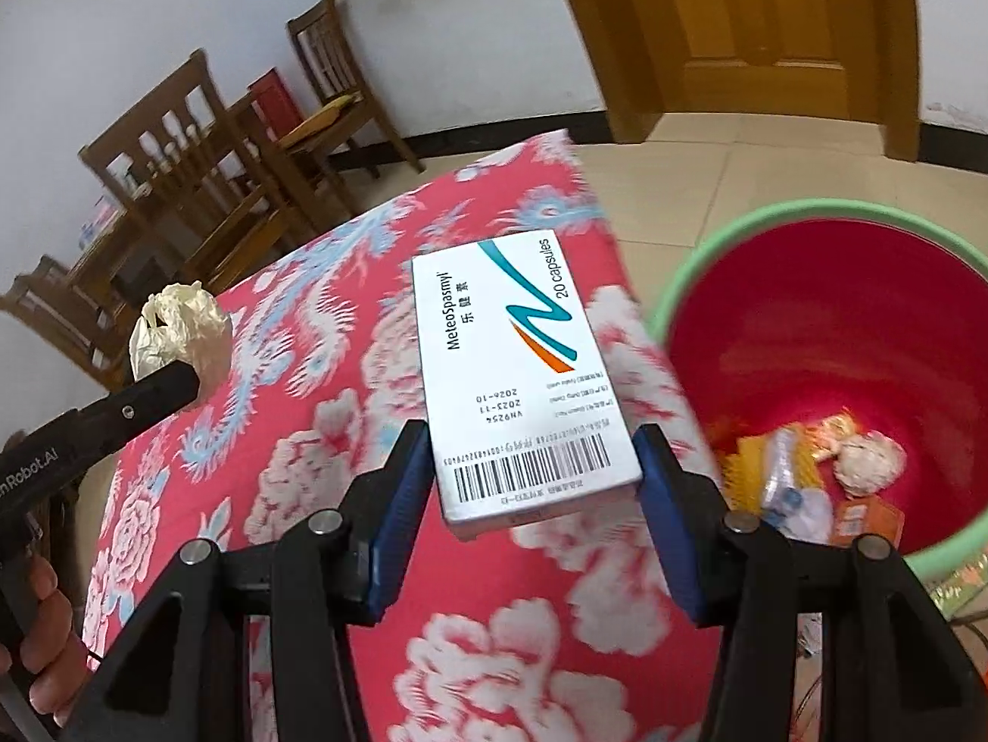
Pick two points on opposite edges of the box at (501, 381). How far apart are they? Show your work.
Real span ≈ 4.8 cm
Endpoints: (426, 401), (600, 356)
Span in pixels = √((600 − 426)² + (401 − 356)²) = 180 px
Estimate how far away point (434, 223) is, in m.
0.39
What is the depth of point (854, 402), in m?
0.37
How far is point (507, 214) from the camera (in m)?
0.36
